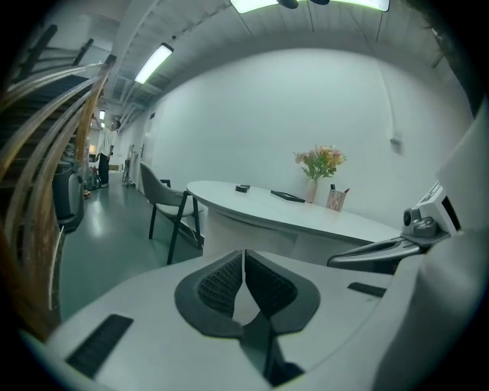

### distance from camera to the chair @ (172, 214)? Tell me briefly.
The chair @ (172, 214) sits 86.3 centimeters from the camera.

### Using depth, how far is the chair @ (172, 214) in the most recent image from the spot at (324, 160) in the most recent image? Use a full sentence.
The spot at (324, 160) in the most recent image lies at a distance from the chair @ (172, 214) in the most recent image of about 111.8 centimeters.

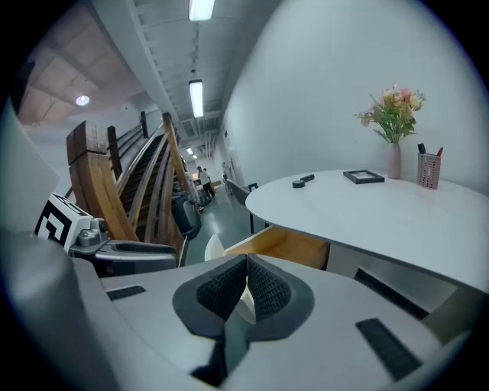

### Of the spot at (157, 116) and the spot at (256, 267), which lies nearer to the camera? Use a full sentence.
Comparing how far the spot at (157, 116) and the spot at (256, 267) are from the camera, the nearer is the spot at (256, 267).

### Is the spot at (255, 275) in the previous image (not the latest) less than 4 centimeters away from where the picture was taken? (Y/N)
N.

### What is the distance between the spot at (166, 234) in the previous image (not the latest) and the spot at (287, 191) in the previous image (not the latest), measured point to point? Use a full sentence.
Going straight from the spot at (166, 234) in the previous image (not the latest) to the spot at (287, 191) in the previous image (not the latest) covers 142.7 centimeters.

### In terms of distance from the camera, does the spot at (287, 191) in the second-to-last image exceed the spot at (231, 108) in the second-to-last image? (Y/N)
N.

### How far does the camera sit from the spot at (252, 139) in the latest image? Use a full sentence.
Seen from the camera, the spot at (252, 139) in the latest image lies at a depth of 163.6 centimeters.

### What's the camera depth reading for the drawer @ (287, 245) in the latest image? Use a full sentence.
Seen from the camera, the drawer @ (287, 245) in the latest image lies at a depth of 47.4 centimeters.

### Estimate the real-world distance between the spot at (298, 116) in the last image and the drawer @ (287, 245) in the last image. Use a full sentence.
Between the spot at (298, 116) in the last image and the drawer @ (287, 245) in the last image, the distance is 90.0 centimeters.

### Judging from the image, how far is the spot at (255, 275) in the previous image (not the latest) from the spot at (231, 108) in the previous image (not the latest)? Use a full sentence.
Between the spot at (255, 275) in the previous image (not the latest) and the spot at (231, 108) in the previous image (not the latest), the distance is 128.8 centimeters.

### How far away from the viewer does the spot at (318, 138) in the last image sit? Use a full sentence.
The spot at (318, 138) in the last image appears at a camera distance of 66.5 centimeters.

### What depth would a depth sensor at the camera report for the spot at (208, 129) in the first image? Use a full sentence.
The distance between the lens and the spot at (208, 129) in the first image is 112.6 centimeters.

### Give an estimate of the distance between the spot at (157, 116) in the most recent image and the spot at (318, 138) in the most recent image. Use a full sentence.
The spot at (157, 116) in the most recent image and the spot at (318, 138) in the most recent image are 505.5 centimeters apart.

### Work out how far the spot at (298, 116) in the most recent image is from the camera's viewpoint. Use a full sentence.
Measured from the camera, the spot at (298, 116) in the most recent image is 75.4 centimeters away.

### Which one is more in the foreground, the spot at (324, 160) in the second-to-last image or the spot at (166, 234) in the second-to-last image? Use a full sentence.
Looking at the spot at (324, 160) in the second-to-last image and the spot at (166, 234) in the second-to-last image, the camera sits closer to the spot at (324, 160) in the second-to-last image.

